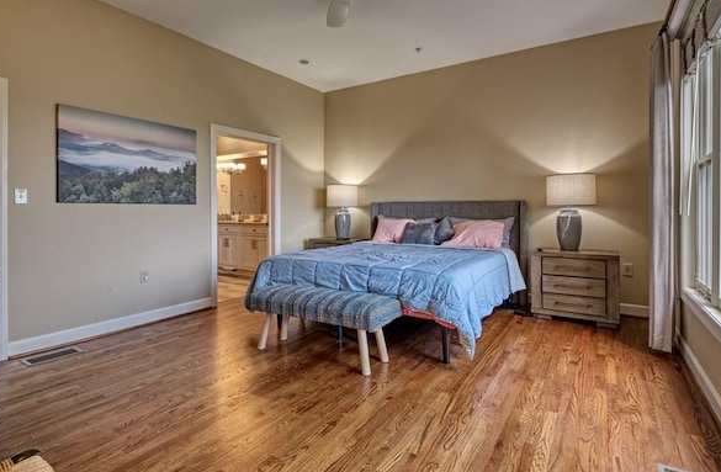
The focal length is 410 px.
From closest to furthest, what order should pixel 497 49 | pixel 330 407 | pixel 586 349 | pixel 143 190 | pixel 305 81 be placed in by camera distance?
pixel 330 407
pixel 586 349
pixel 143 190
pixel 497 49
pixel 305 81

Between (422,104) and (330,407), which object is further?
(422,104)

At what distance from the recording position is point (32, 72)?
9.81 ft

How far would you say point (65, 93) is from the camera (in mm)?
3178

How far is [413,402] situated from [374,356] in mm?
737

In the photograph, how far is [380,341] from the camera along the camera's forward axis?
2761 millimetres

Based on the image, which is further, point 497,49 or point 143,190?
point 497,49

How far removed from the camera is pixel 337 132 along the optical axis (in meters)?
5.88

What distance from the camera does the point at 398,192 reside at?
5.37 metres

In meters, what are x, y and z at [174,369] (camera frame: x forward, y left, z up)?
(2.70, 1.24, -0.88)

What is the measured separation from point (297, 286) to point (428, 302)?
1.03 meters

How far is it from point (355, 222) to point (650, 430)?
4.25 metres

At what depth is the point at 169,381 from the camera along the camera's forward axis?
250cm

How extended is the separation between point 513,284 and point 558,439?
7.04 ft

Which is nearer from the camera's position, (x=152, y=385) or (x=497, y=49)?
(x=152, y=385)

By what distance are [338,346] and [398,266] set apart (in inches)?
30.5

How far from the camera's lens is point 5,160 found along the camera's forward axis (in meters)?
2.85

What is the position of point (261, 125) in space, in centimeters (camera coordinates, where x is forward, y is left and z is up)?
(494, 119, 134)

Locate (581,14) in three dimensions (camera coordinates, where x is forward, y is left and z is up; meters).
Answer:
(3.64, -1.94, 1.96)

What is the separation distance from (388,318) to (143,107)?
293 centimetres

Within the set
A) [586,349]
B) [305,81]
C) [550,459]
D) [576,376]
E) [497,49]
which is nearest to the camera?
[550,459]

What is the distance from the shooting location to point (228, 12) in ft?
11.7

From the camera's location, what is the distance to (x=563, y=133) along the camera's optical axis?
170 inches
